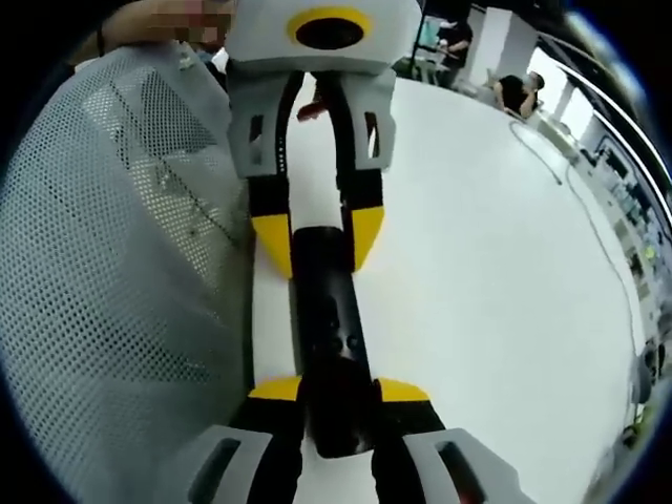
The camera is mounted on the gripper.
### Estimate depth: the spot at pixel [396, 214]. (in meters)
roughly 0.190 meters

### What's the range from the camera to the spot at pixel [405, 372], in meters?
roughly 0.129 meters

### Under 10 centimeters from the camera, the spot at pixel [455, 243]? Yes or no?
no

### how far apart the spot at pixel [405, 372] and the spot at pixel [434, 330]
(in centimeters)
roughly 3.7 centimeters

